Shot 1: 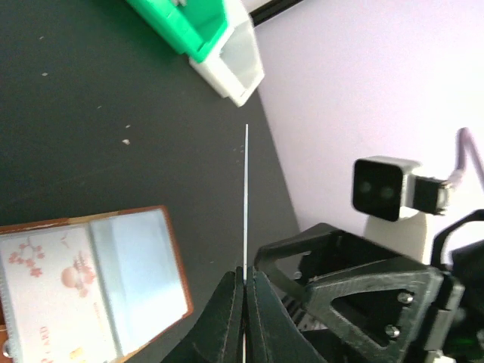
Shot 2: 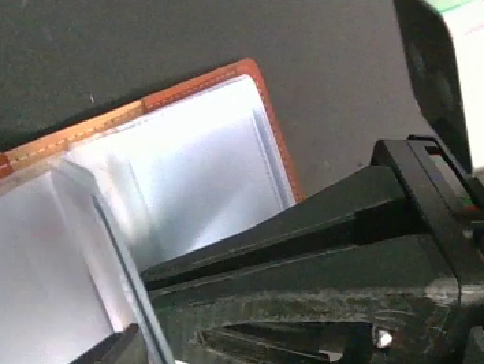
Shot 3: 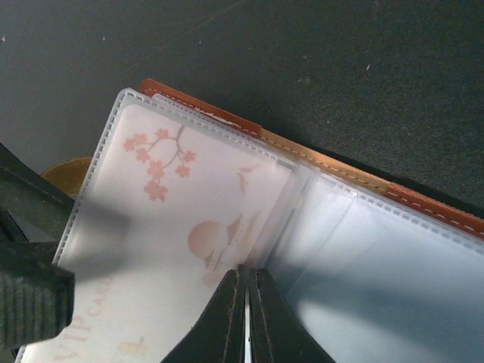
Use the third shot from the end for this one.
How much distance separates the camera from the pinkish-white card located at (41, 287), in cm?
16 centimeters.
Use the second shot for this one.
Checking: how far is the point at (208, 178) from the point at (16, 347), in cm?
7 centimeters.
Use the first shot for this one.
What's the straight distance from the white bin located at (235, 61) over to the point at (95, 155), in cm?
37 centimeters.
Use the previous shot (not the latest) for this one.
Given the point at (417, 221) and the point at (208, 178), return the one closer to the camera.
The point at (417, 221).
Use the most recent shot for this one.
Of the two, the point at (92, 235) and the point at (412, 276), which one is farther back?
The point at (92, 235).
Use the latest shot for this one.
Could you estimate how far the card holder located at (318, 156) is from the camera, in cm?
9 centimeters.
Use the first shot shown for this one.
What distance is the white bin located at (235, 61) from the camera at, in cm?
53 centimeters.
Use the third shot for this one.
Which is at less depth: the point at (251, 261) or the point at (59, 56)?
The point at (251, 261).
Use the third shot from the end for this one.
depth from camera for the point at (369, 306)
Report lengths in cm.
18 centimeters.
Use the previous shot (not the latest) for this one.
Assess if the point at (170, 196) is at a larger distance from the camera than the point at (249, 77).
No.
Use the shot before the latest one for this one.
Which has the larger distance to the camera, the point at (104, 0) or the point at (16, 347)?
The point at (104, 0).
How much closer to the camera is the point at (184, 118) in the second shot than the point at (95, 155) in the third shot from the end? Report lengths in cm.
7 centimeters.
